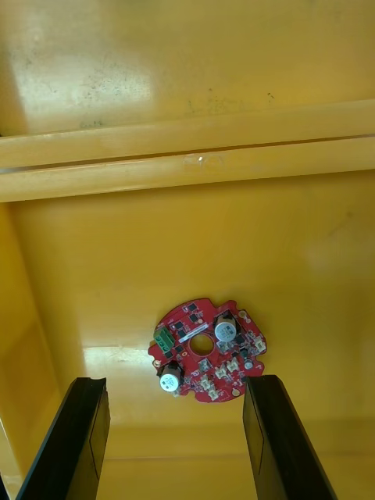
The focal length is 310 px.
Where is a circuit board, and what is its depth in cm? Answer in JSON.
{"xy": [236, 344], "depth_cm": 23.8}
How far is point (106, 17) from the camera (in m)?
0.188
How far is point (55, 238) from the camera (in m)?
0.235
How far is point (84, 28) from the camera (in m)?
0.190
